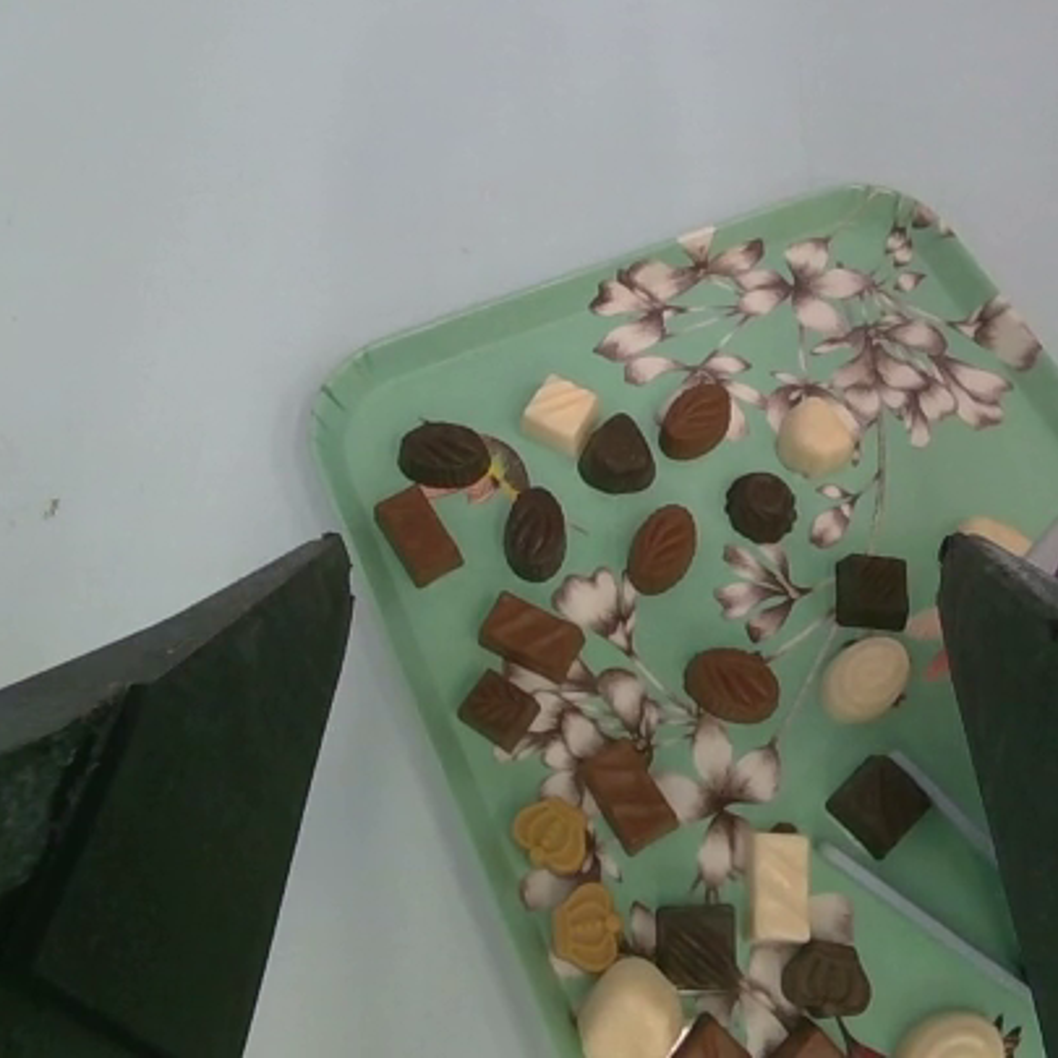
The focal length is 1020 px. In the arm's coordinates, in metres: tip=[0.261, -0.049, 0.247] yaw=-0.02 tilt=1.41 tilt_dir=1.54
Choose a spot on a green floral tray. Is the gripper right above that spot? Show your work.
Green floral tray: pixel (845, 293)
Going straight down, the gripper lands at: (590, 822)
Gap right in the image ≈ 0.111 m
Gap up in the image ≈ 0.238 m
Image right, in the arm's axes = (cos(yaw), sin(yaw)) = (cos(-0.02), sin(-0.02)) = (1.000, -0.020)
Image up, in the arm's axes = (-sin(yaw), cos(yaw)) = (0.020, 1.000)
Move = gap right × image right + gap up × image up = 0.111 × (1.000, -0.020) + 0.238 × (0.020, 1.000) = (0.116, 0.236) m
Goal = tip + move = (0.261, -0.049) + (0.116, 0.236) = (0.377, 0.187) m
Length of the move = √(0.116² + 0.236²) = 0.263 m
Lined up (within 0.02 m)? 0.263 ≥ 0.02, so no
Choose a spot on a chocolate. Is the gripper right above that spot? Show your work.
Chocolate: pixel (403, 515)
Going straight down, the gripper lands at: (590, 822)
Gap right in the image ≈ -0.075 m
Gap up in the image ≈ 0.110 m
Image right, in the arm's axes = (cos(yaw), sin(yaw)) = (cos(-0.02), sin(-0.02)) = (1.000, -0.020)
Image up, in the arm's axes = (-sin(yaw), cos(yaw)) = (0.020, 1.000)
Move = gap right × image right + gap up × image up = -0.075 × (1.000, -0.020) + 0.110 × (0.020, 1.000) = (-0.073, 0.112) m
Goal = tip + move = (0.261, -0.049) + (-0.073, 0.112) = (0.188, 0.063) m
Length of the move = √((-0.073)² + 0.112²) = 0.134 m
Lined up (within 0.02 m)? 0.134 ≥ 0.02, so no
